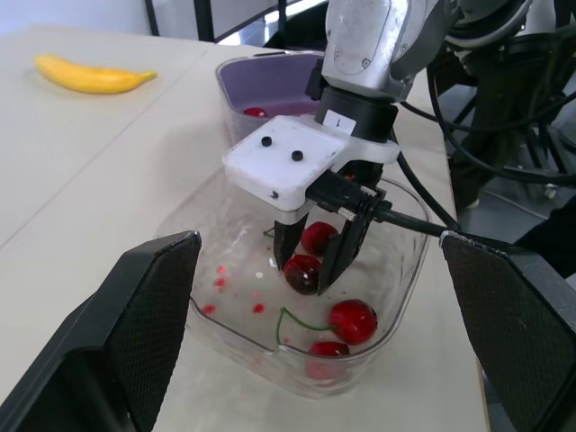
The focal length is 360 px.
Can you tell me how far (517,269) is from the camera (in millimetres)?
70

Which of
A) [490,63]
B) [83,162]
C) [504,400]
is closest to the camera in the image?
[504,400]

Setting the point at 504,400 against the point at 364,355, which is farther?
the point at 364,355

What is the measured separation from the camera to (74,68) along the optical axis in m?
0.497

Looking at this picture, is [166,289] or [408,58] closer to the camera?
[166,289]

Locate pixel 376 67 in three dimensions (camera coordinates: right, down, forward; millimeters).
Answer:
(45, -77, 184)

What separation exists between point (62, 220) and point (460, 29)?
0.366 metres

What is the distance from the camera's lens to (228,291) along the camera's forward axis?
0.274 metres

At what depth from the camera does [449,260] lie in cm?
9.8

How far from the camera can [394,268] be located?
0.296 m

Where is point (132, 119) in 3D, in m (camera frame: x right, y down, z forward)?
(-0.202, -0.124, 0.456)

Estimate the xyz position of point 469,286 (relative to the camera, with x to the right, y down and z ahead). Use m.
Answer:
(0.045, 0.018, 0.087)

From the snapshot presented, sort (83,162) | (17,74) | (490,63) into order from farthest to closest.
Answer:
(17,74) → (83,162) → (490,63)

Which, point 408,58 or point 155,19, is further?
point 155,19

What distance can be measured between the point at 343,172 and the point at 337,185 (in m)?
0.054

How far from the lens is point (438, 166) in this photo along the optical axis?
404 millimetres

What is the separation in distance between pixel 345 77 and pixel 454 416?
0.214m

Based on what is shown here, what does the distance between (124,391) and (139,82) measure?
1.781 ft

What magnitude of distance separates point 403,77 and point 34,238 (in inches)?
12.74

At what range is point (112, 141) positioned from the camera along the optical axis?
1.370ft

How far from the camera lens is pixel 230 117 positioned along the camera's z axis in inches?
13.45

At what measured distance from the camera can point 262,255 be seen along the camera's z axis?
0.989ft

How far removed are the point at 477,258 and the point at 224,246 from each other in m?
0.241
